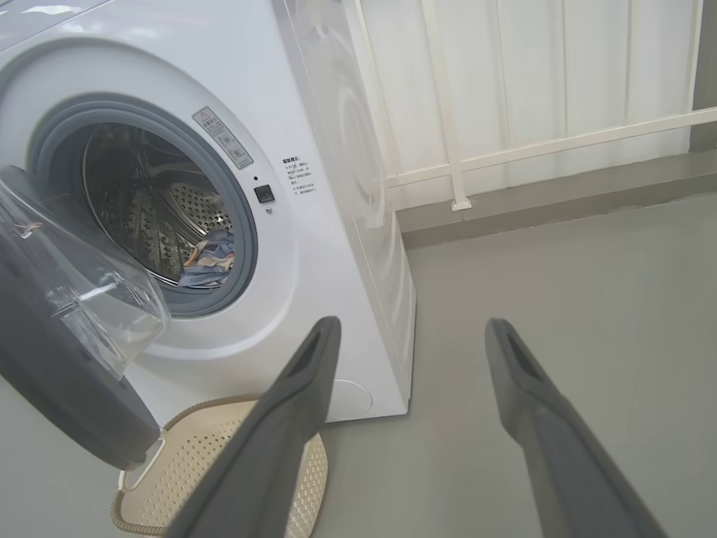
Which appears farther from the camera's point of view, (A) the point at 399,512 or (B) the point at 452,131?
(B) the point at 452,131

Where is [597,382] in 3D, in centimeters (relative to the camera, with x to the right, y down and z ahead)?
(39.2, 18.7, 55.8)

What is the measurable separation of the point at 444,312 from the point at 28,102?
0.785m

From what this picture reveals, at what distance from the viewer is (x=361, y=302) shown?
1.715 feet

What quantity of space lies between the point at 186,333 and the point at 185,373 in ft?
0.255

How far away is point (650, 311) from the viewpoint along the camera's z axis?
2.130 feet

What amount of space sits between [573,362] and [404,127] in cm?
88.5

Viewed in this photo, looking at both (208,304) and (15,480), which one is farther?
(15,480)

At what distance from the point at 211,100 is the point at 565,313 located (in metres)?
0.728

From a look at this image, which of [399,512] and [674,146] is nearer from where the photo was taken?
[399,512]

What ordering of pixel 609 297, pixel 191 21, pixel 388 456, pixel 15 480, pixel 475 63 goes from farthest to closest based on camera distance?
pixel 475 63 → pixel 15 480 → pixel 609 297 → pixel 388 456 → pixel 191 21

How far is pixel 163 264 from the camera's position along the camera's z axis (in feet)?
2.222

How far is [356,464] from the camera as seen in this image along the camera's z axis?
587 millimetres

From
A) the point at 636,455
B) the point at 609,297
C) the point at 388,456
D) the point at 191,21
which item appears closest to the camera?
the point at 191,21

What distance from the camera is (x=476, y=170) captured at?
1.281 meters

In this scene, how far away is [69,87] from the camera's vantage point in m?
0.454

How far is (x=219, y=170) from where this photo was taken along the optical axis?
1.560ft

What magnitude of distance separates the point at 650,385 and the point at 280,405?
0.669 metres

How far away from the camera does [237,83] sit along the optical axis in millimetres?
408

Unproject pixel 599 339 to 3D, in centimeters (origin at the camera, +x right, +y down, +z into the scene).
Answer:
(44.9, 13.3, 63.5)

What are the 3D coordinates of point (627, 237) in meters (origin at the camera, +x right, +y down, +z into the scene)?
(0.716, -0.083, 0.892)

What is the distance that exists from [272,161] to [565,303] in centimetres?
66.3

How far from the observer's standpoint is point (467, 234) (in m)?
1.195
